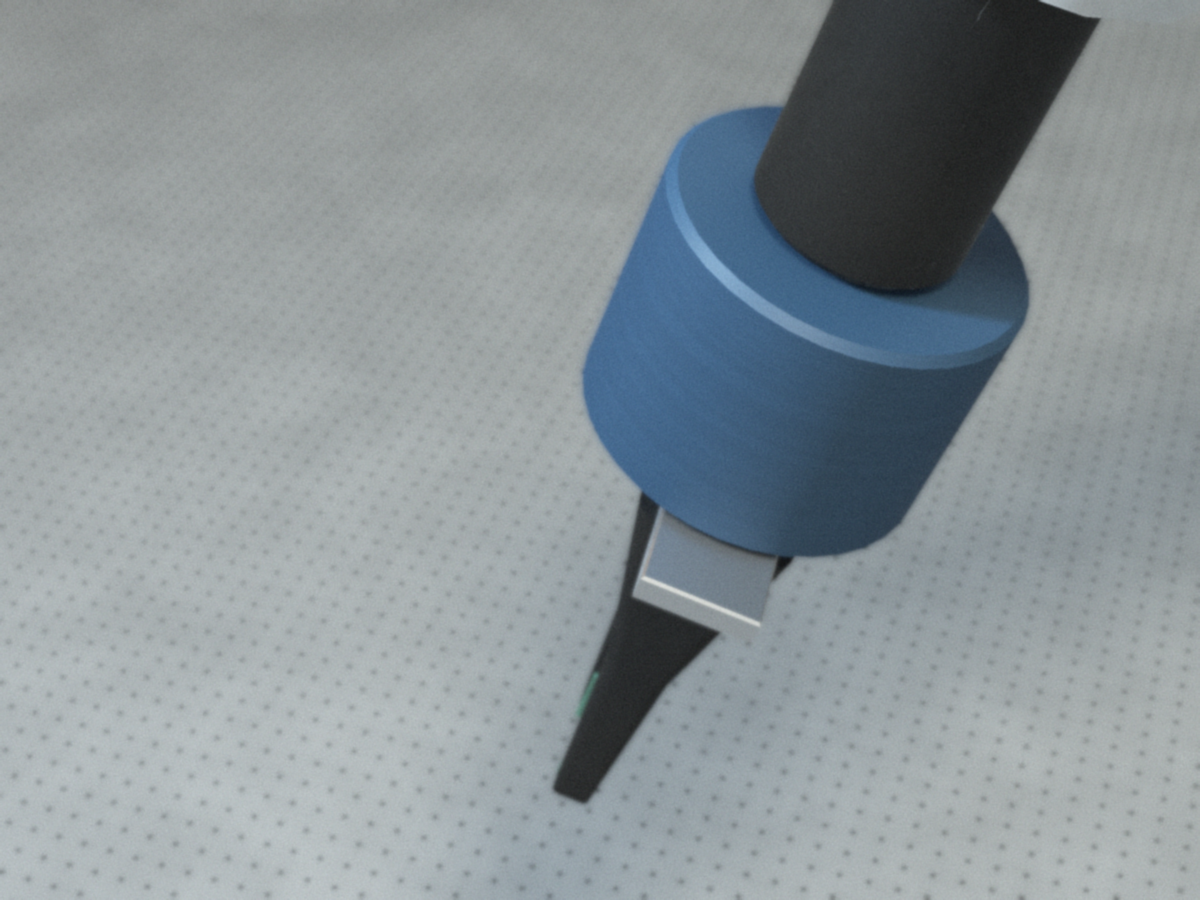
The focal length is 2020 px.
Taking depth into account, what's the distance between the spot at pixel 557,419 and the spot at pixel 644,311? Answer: As the crow flies, the spot at pixel 557,419 to the spot at pixel 644,311 is 825 millimeters.
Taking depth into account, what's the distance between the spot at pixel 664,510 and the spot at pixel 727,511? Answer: As the crow flies, the spot at pixel 664,510 to the spot at pixel 727,511 is 14 millimeters.
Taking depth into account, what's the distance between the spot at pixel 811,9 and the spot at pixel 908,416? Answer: As the crow flies, the spot at pixel 811,9 to the spot at pixel 908,416 is 1322 millimeters.
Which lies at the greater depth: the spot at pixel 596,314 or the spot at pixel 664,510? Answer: Given the spot at pixel 596,314 and the spot at pixel 664,510, the farther one from the lens is the spot at pixel 596,314.
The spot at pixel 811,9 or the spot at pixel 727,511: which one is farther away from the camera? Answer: Out of the spot at pixel 811,9 and the spot at pixel 727,511, the one further from the camera is the spot at pixel 811,9.
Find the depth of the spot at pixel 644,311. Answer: Seen from the camera, the spot at pixel 644,311 lies at a depth of 367 millimeters.
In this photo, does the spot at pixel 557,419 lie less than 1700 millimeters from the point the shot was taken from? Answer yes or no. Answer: yes
